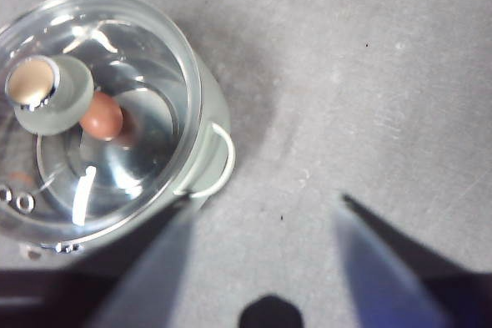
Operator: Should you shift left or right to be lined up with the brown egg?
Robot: Left.
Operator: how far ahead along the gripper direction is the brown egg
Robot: 24.7 centimetres.
